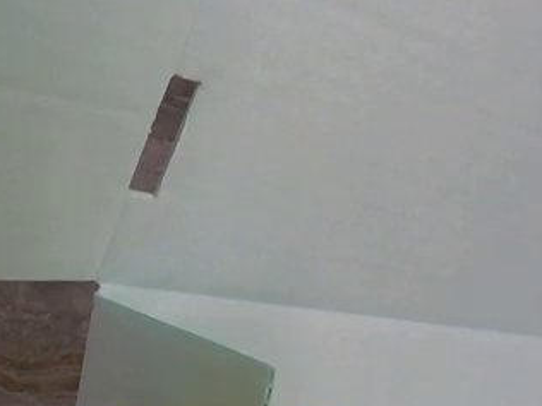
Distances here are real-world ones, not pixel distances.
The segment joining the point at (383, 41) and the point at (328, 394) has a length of 74 mm.
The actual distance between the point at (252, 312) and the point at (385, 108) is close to 46 mm.
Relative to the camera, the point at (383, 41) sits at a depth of 118 mm.
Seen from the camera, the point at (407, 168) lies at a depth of 134 mm.
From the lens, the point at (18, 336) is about 199 mm away.
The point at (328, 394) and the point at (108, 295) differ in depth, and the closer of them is the point at (108, 295).
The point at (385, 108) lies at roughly 125 mm from the camera.
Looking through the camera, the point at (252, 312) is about 131 mm away.
